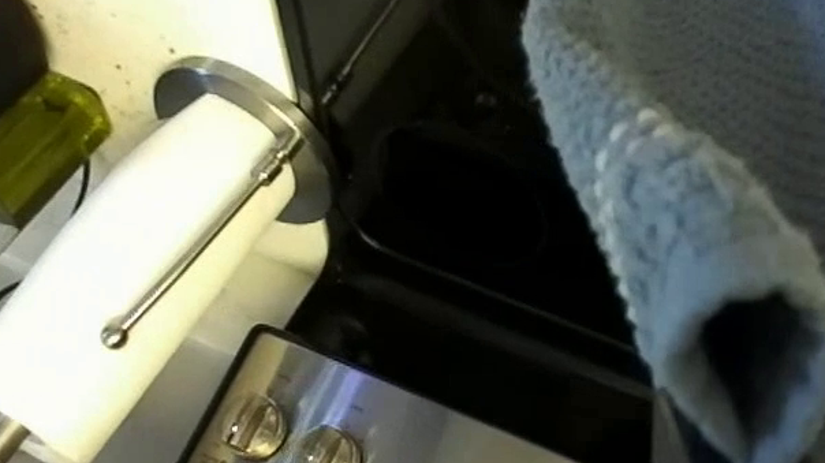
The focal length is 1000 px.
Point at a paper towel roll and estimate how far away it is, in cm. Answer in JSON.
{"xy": [41, 376], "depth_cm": 67.0}
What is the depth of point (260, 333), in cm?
82.2
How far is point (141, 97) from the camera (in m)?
0.847
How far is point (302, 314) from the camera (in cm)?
89.3
